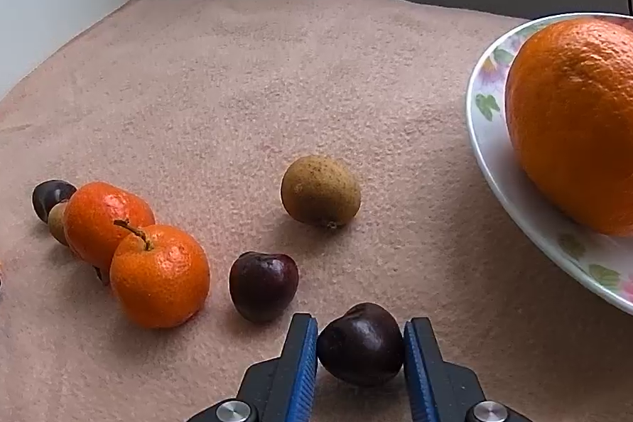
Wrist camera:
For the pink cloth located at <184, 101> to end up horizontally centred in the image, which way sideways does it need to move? Right.
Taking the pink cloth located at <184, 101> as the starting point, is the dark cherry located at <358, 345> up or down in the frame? Down.
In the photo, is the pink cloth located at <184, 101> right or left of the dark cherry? Left.
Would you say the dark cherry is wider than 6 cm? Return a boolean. False
